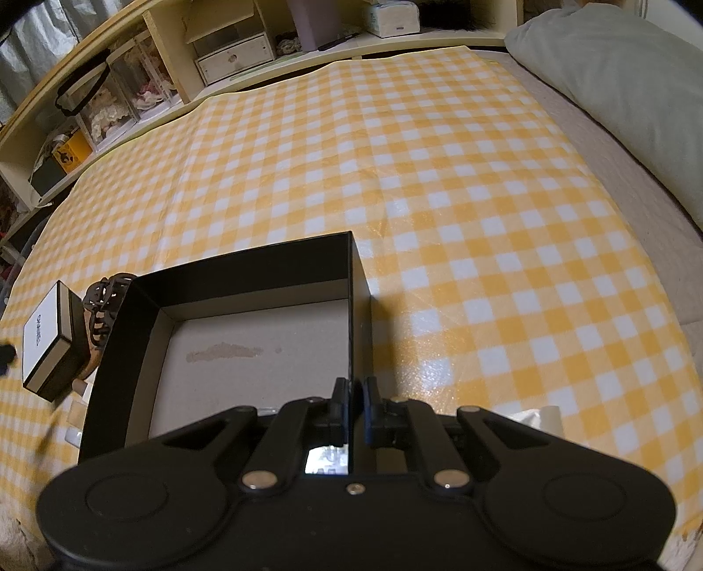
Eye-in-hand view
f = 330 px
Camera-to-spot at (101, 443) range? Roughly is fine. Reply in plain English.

The spot at (101, 443) sits about 6 in away.

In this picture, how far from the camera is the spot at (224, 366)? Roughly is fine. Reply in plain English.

About 9 in from the camera.

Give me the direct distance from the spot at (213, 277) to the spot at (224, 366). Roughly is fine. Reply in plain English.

Around 3 in.

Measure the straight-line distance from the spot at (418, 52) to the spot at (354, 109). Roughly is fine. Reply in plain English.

Around 9 in.

